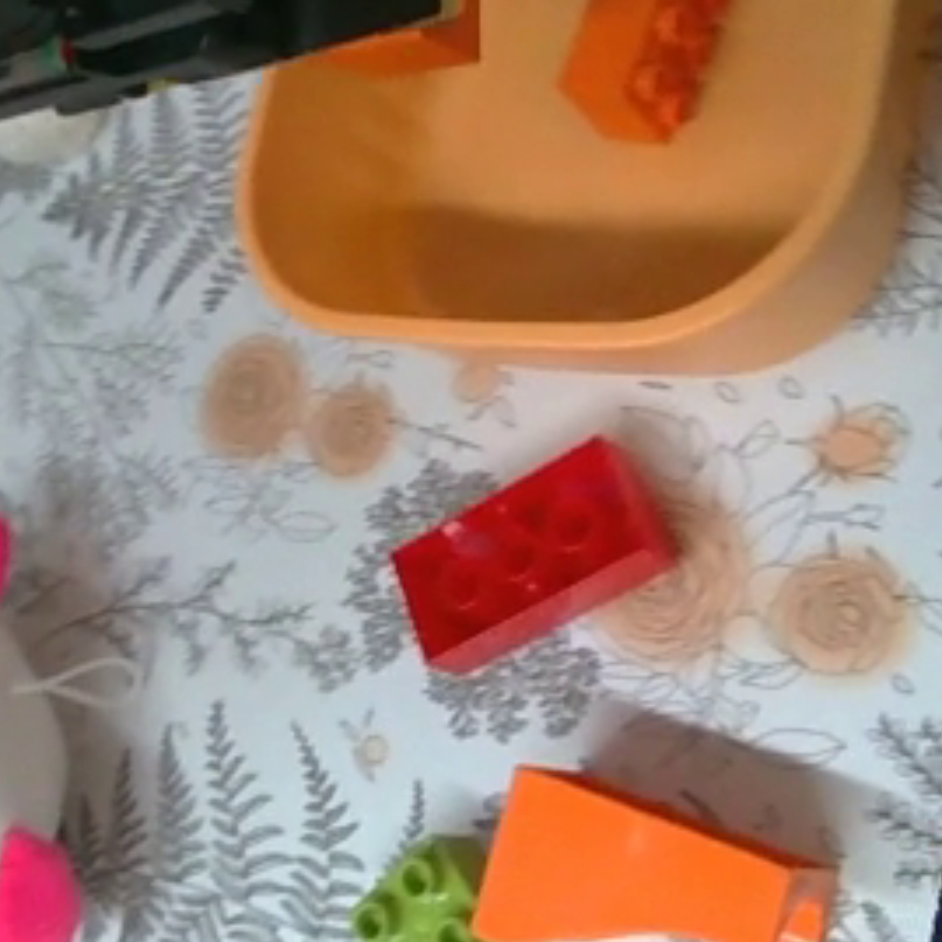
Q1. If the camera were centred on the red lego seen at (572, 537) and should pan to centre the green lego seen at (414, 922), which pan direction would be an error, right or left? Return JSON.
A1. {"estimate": "right"}

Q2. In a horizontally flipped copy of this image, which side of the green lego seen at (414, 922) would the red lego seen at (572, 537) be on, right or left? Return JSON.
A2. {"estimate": "left"}

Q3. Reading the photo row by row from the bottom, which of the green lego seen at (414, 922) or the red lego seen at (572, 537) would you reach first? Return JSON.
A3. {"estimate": "the green lego"}

